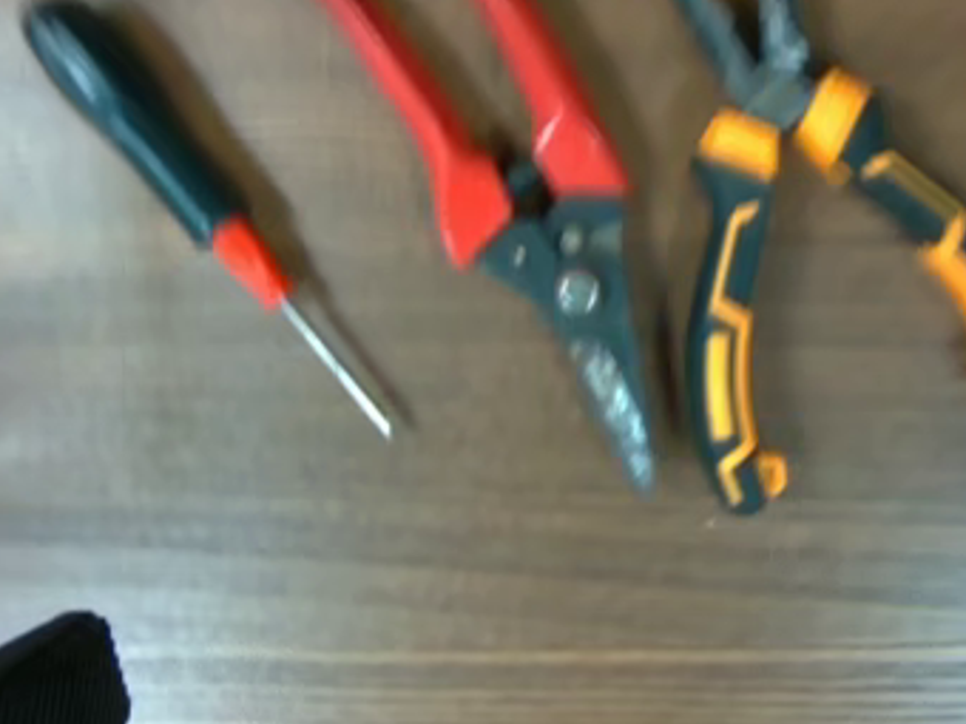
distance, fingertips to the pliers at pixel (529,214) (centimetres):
16.0
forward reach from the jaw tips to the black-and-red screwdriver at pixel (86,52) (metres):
0.170
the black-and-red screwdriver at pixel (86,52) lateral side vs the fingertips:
left
